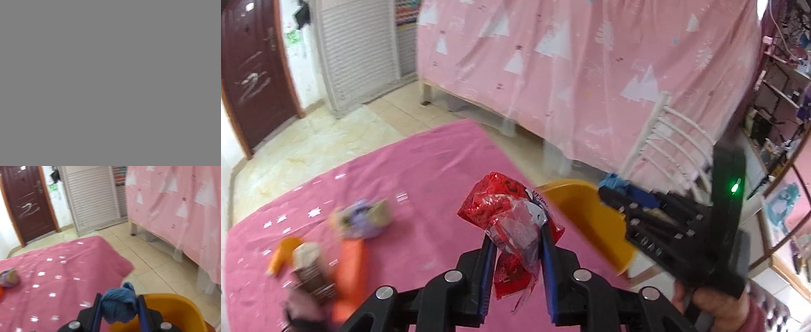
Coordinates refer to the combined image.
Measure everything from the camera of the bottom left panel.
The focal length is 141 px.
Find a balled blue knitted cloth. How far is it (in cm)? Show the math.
Pixel: (119, 306)
Endpoints: (101, 305), (135, 302)
Apparent span = √((135 - 101)² + (305 - 302)²) = 34 px
True span ≈ 2.6 cm
Distance = focal length × true span / apparent span = 141 × 2.6 / 34 = 10.8 cm
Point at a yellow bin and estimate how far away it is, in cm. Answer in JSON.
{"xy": [165, 305], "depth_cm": 32.1}
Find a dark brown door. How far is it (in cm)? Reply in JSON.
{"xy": [23, 201], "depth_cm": 201.8}
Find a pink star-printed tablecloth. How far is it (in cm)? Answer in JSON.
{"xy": [62, 282], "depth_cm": 23.9}
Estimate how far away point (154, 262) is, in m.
1.440
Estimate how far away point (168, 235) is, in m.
1.222
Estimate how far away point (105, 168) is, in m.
1.777
